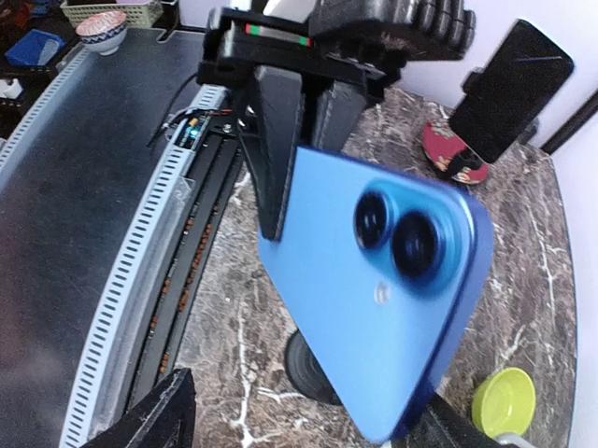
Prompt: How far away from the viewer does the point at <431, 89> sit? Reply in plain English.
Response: The point at <431, 89> sits 25.4 inches from the camera.

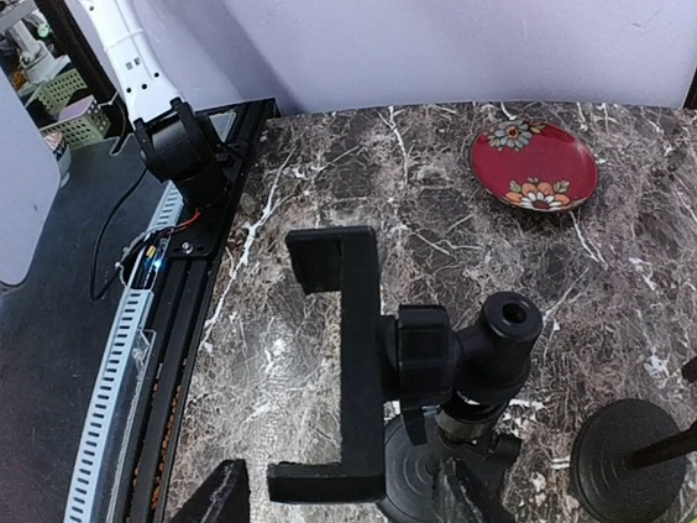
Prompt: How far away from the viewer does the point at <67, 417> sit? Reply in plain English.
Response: The point at <67, 417> sits 15.3 inches from the camera.

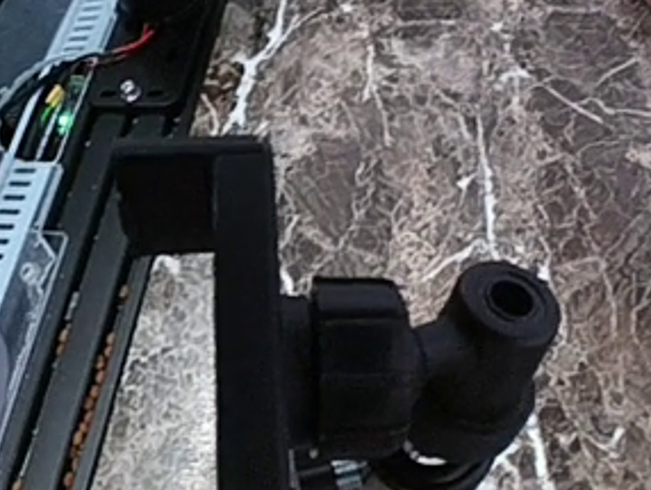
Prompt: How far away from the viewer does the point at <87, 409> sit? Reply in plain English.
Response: The point at <87, 409> sits 15.9 inches from the camera.

